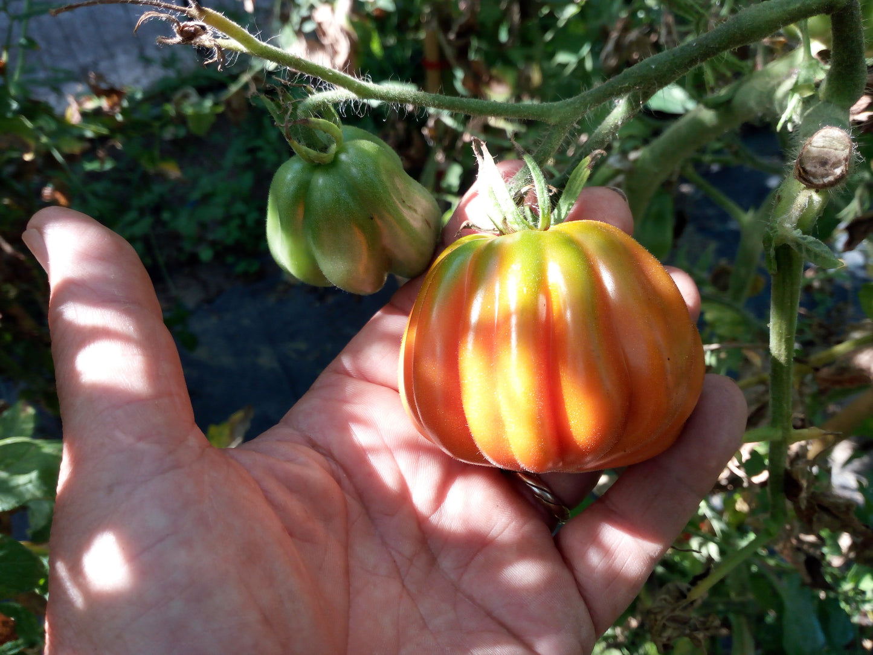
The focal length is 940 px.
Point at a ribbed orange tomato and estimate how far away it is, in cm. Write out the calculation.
Position in the image: (549, 352)
Endpoints: (402, 347), (701, 354)
Size in the image = sqrt((701 - 402)**2 + (354 - 347)**2) = 299 px
Physical size ~ 7.7 cm
Distance = focal length * physical size / size in the image = 940 * 7.7 / 299 = 24.2 cm
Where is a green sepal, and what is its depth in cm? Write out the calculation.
Position in the image: (498, 193)
Endpoints: (474, 139), (513, 231)
Size in the image = sqrt((513 - 474)**2 + (231 - 139)**2) = 100 px
Physical size ~ 2.8 cm
Distance = focal length * physical size / size in the image = 940 * 2.8 / 100 = 26.3 cm
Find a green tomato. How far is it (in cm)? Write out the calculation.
Position in the image: (351, 217)
Endpoints: (267, 211), (440, 222)
Size in the image = sqrt((440 - 267)**2 + (222 - 211)**2) = 173 px
Physical size ~ 5.3 cm
Distance = focal length * physical size / size in the image = 940 * 5.3 / 173 = 28.8 cm
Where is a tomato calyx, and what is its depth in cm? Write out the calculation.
Position in the image: (519, 202)
Endpoints: (462, 226), (580, 191)
Size in the image = sqrt((580 - 462)**2 + (226 - 191)**2) = 123 px
Physical size ~ 3.4 cm
Distance = focal length * physical size / size in the image = 940 * 3.4 / 123 = 26.0 cm
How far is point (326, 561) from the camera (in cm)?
27.2
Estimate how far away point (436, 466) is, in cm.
30.6
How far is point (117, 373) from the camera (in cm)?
24.8
